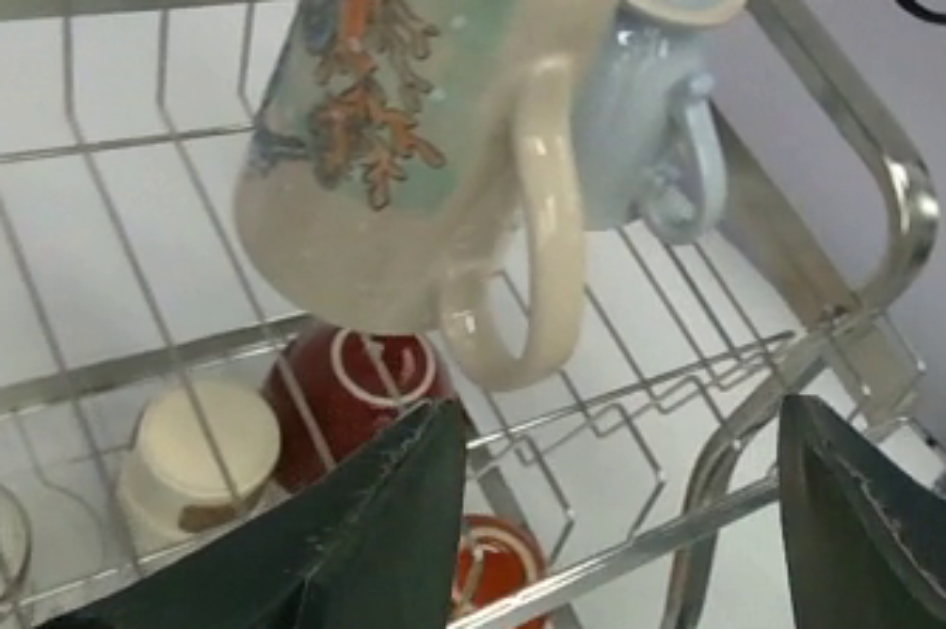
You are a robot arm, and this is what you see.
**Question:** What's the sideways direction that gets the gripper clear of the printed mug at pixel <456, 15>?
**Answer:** Right.

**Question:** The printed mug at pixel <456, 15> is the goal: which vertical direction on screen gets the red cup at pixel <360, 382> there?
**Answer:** Up.

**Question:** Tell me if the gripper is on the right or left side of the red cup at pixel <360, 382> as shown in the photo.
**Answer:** Right.

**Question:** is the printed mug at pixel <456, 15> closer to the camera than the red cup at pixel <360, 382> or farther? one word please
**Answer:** Closer.

